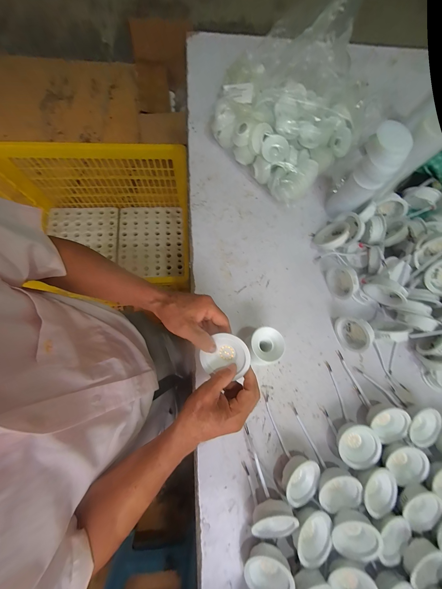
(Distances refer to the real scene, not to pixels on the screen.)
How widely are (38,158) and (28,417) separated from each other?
3.841ft

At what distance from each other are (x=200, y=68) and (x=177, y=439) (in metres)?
1.02

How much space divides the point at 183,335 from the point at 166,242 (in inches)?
41.00

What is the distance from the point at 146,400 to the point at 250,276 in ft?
1.00

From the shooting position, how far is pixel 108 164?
97.7 centimetres

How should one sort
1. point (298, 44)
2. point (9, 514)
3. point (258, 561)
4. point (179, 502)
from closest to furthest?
1. point (9, 514)
2. point (258, 561)
3. point (298, 44)
4. point (179, 502)

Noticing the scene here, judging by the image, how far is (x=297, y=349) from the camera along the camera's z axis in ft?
1.42

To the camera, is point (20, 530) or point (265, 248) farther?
point (265, 248)

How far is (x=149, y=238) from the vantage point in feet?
4.05

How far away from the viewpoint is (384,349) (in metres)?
0.45

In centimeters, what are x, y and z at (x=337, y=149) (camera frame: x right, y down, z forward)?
(27.9, -34.7, 51.2)

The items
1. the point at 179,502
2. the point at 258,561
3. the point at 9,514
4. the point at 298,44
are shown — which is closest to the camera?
the point at 9,514

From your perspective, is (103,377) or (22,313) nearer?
(22,313)

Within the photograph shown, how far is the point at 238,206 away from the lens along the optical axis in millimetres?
507

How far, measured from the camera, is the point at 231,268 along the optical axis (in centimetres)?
47.1

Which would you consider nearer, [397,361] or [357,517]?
[357,517]

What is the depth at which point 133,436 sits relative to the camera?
344 millimetres

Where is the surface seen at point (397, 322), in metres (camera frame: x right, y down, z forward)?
(0.363, 0.058, 0.440)

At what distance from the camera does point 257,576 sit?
31.7cm

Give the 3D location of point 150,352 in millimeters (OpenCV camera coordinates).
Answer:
(-139, 113, 419)

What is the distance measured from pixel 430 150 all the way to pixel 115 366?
641 millimetres

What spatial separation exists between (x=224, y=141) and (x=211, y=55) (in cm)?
42.8

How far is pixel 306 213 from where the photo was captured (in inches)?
20.34
